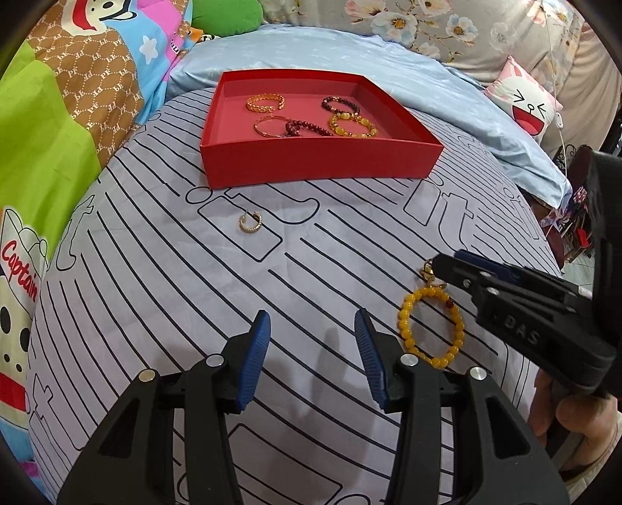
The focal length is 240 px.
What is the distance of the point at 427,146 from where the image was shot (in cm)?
20.5

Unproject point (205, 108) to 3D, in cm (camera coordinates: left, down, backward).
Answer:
(16.2, -22.0, -29.3)

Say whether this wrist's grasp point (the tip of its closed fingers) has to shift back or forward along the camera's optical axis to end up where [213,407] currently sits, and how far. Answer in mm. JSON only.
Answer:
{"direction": "back", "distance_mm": 76}

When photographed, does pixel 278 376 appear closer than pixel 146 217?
Yes

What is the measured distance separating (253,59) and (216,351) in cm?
49.8

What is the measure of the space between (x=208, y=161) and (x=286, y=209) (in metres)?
0.078

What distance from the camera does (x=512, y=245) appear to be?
0.720ft

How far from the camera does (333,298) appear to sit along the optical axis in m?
0.163

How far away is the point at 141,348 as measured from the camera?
123 mm

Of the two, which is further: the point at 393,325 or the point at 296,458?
the point at 393,325

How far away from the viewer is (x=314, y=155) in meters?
0.194

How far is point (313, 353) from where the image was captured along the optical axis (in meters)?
0.142

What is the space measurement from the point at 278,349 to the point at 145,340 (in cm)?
9.3

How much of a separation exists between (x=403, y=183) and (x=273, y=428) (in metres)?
0.251

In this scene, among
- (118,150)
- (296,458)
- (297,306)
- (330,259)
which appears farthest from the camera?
(118,150)

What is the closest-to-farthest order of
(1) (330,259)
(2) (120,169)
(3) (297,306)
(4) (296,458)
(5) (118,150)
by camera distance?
(4) (296,458)
(3) (297,306)
(1) (330,259)
(2) (120,169)
(5) (118,150)

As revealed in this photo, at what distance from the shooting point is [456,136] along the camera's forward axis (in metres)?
0.358

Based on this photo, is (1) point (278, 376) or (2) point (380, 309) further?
(2) point (380, 309)

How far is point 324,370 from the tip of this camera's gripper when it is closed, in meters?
0.040

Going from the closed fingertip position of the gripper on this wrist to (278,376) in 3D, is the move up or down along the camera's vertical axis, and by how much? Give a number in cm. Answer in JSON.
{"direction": "down", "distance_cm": 4.1}

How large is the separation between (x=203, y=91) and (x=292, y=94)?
164 millimetres

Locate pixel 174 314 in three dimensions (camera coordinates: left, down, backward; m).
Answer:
(0.093, 0.042, -0.140)

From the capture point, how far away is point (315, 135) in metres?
0.268

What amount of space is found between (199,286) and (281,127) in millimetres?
220

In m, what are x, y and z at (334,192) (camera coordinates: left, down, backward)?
(-0.022, -0.056, -0.216)

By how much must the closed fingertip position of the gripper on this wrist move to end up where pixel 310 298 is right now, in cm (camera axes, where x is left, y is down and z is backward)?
(0.0, -0.3, -3.0)

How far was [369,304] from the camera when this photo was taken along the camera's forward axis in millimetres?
164
